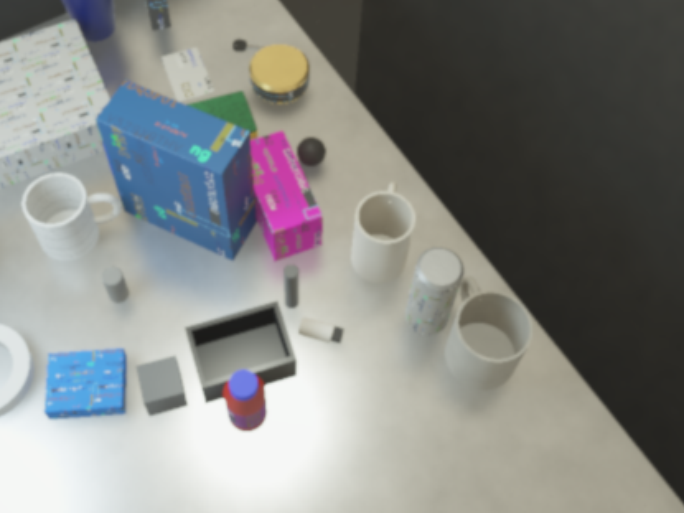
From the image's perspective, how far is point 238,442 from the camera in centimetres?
106.6

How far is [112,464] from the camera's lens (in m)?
1.049

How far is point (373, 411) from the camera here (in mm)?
1089

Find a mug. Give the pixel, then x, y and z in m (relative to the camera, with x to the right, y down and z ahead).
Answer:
(383, 225), at (0.052, -0.040, 1.170)

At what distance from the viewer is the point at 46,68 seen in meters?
1.222

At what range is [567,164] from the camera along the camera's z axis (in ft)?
4.693

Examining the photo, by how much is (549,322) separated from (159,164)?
3.134ft

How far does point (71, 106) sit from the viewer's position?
1195 mm

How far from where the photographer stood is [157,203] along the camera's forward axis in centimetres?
113.0

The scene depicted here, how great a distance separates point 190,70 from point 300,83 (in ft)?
0.553

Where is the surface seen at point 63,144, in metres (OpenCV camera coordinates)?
(-0.362, -0.145, 1.189)

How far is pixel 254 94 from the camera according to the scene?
1294 millimetres

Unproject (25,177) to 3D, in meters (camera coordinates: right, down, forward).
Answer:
(-0.418, -0.104, 1.210)
